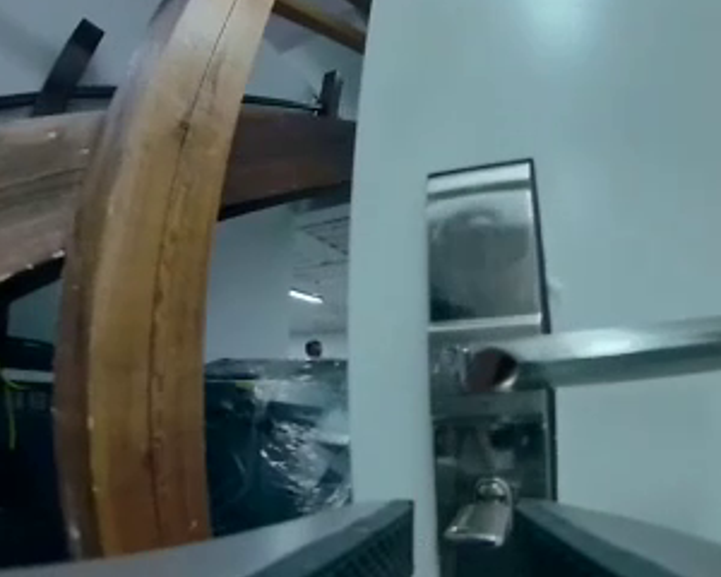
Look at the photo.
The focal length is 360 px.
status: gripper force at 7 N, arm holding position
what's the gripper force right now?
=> 7 N
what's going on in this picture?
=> a gripper is up close to a pale door with a metal lever handle and a key in its lock, with big wooden beams and some plastic-wrapped stuff off to the left.
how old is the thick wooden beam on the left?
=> i can't tell its age from a photo.
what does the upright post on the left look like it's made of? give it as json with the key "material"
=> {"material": "wood"}
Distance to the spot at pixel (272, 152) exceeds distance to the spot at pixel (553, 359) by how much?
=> 0.748 m.
